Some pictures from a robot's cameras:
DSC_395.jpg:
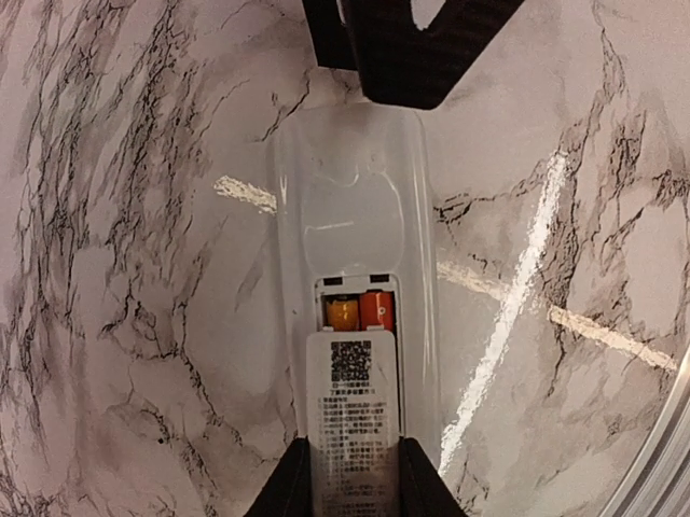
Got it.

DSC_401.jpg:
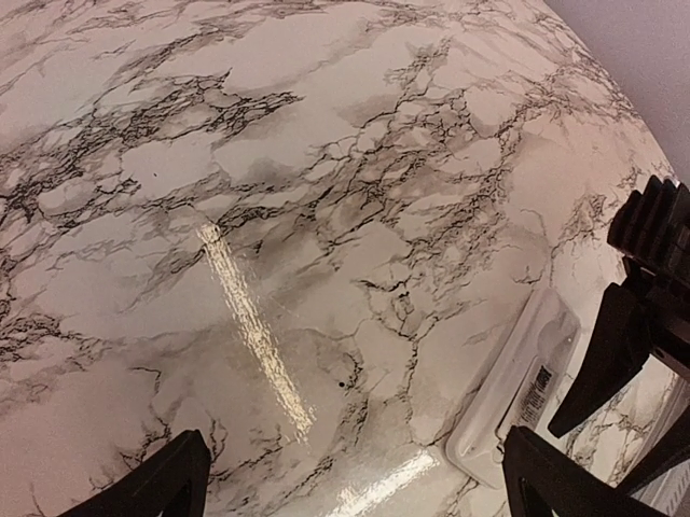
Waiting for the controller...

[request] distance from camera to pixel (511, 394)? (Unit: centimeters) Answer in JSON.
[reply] {"answer_cm": 18.2}
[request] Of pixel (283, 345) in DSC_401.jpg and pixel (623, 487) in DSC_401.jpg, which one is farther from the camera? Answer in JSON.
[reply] {"answer": "pixel (283, 345) in DSC_401.jpg"}
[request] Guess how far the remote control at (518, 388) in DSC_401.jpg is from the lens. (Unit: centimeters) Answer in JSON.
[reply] {"answer_cm": 18.3}
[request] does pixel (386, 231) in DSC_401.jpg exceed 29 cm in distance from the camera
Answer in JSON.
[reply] {"answer": false}
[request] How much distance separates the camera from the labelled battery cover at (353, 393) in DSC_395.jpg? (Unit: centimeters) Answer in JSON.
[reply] {"answer_cm": 9.0}
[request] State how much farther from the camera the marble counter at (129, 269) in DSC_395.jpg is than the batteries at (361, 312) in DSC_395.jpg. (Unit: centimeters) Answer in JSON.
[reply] {"answer_cm": 3.0}
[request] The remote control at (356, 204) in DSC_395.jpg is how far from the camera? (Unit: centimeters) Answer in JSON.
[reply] {"answer_cm": 10.4}
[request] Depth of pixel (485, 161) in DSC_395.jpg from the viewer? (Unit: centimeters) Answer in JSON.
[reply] {"answer_cm": 11.9}
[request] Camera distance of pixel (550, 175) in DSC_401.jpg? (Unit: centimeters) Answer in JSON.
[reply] {"answer_cm": 28.4}
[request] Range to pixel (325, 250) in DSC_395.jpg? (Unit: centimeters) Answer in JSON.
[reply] {"answer_cm": 10.5}
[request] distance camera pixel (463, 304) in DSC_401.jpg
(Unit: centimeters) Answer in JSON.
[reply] {"answer_cm": 21.5}
